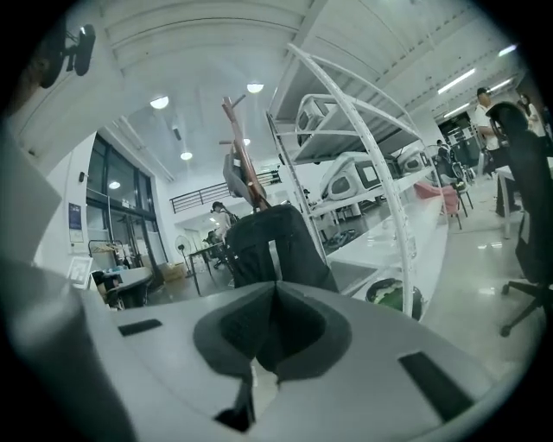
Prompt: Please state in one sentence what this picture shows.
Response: The picture shows a fisheye view of a bright workshop or office, with a black bag, a coat stand and a white shelving unit beyond a grey device in the foreground.

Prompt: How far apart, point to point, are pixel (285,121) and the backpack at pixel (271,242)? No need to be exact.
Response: 108 cm

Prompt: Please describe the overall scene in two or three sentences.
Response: The photograph shows a spacious indoor workspace with white walls, ceiling lights and a glossy floor, seen through a wide-angle lens. A black bag and a white shelving unit holding pale, boxy equipment stand near the centre, with part of a grey device in the foreground. Several people, desks and chairs are visible in the background.

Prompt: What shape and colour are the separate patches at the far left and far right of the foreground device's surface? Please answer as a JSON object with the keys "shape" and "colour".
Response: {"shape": "roughly rectangular", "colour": "black"}

